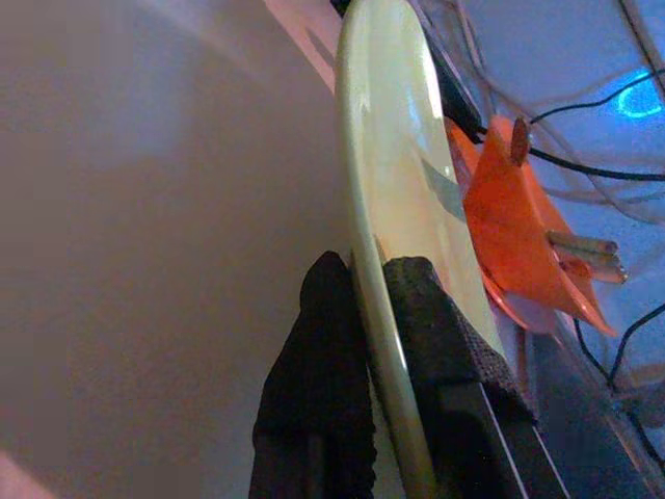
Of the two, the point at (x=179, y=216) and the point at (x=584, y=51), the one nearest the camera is the point at (x=179, y=216).
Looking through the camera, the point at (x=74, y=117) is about 11.3 centimeters away.
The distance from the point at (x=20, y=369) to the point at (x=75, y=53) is 9.2 centimeters.
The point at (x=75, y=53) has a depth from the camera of 12.3 centimeters.
